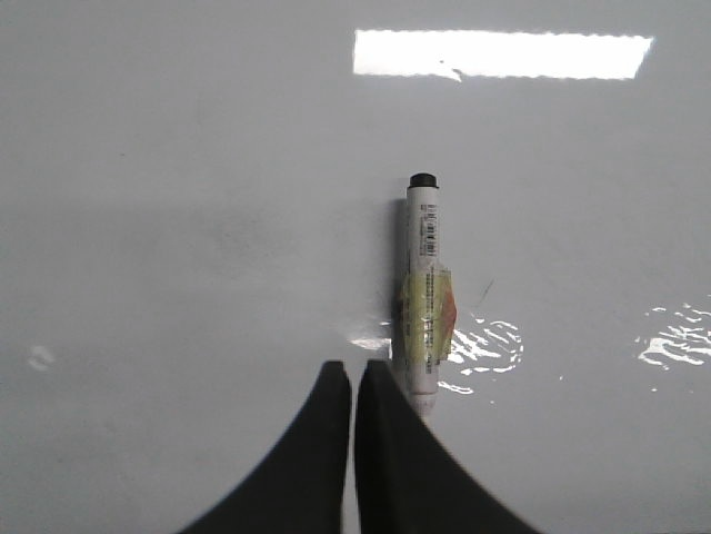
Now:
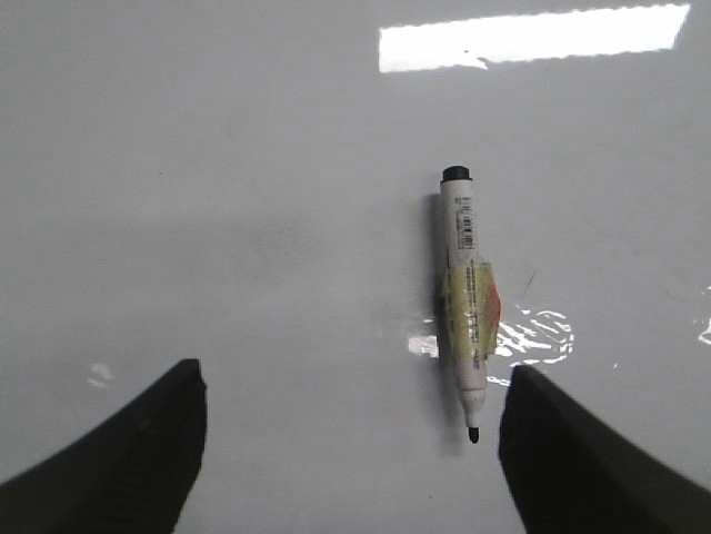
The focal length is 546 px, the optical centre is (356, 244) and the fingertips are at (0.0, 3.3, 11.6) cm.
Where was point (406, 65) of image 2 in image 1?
[381, 69]
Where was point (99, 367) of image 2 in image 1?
[40, 350]
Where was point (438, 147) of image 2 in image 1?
[406, 154]
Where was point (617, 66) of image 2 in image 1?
[585, 90]
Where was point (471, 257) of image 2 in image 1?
[432, 264]
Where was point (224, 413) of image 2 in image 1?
[171, 405]
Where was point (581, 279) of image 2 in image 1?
[535, 293]
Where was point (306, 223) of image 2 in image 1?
[270, 217]
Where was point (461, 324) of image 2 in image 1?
[417, 329]
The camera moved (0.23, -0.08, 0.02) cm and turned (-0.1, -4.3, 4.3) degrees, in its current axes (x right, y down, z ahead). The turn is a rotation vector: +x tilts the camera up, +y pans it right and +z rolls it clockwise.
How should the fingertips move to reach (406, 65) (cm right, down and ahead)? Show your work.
Match in image 1: (381, 69)
Lens distortion: small
With the camera's turn undone = (381, 69) rotated by (0.1, 4.3, -4.3) degrees = (409, 64)
Parallax in x = 409 − 406 = 3 px, too small to triangulate
Estimated depth ≈ 29.5 cm
Right of the camera = (x − centre x) × depth / focal length = (406 − 356) × 29.5 / 546 = 2.7 cm
Down from the camera = (y − centre y) × depth / focal length = (65 − 244) × 29.5 / 546 = -9.7 cm
From the fingertips = (right, down, depth) − fingertips = (2.7, -9.7, 29.5) − (0.0, 3.3, 11.6) = (2.7, -13.0, 17.9) cm
Would the fingertips close on that exact spot? no
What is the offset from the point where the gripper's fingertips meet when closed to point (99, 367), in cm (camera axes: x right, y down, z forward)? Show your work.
Match in image 1: (40, 350)
Lens distortion: small
With the camera's turn undone = (40, 350) rotated by (0.1, 4.3, -4.3) degrees = (101, 366)
Parallax in x = 101 − 99 = 2 px, too small to triangulate
Estimated depth ≈ 27.6 cm
Right of the camera ≈ -12.8 cm
Down from the camera ≈ 6.1 cm
From the fingertips = (right, down, depth) − fingertips = (-12.8, 6.1, 27.6) − (0.0, 3.3, 11.6) = (-12.8, 2.8, 16.0) cm
Would the fingertips close on that exact spot? no
